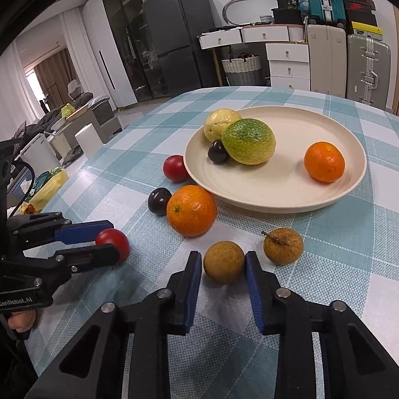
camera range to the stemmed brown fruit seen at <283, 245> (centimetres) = 10.4
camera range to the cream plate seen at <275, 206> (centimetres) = 12.0
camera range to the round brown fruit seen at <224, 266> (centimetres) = 10.7
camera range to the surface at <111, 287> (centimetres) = 14.3
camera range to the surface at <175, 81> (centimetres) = 181.9
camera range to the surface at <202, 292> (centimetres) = 12.1
